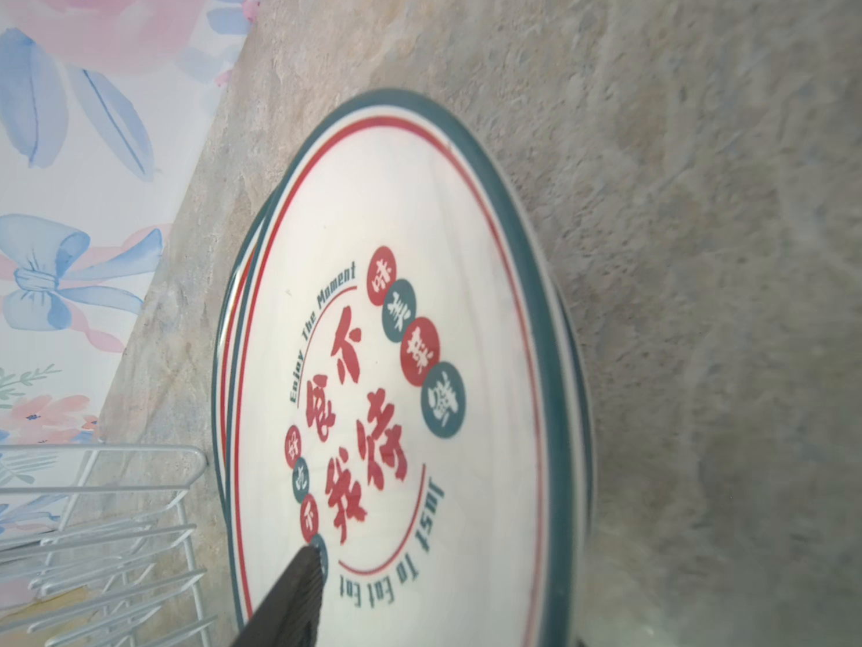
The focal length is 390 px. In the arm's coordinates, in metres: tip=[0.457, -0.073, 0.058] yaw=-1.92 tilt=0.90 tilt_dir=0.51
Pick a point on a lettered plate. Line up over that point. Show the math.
Lettered plate: at (407, 451)
Spot straight below the gripper: (452, 542)
Offset right in the picture ≈ -0.020 m
Offset up in the picture ≈ 0.020 m
Picture right, in the arm's axes = (cos(yaw), sin(yaw)) = (cos(-1.92), sin(-1.92)) = (-0.342, -0.940)
Picture up, in the arm's axes = (-sin(yaw), cos(yaw)) = (0.940, -0.342)
Move = offset right × picture right + offset up × picture up = -0.020 × (-0.342, -0.940) + 0.020 × (0.940, -0.342) = (0.026, 0.012) m
Target = tip + move = (0.457, -0.073) + (0.026, 0.012) = (0.483, -0.061) m
Distance to move = √(0.026² + 0.012²) = 0.029 m
Lined up already (within 0.02 m)? 0.029 ≥ 0.02, so no
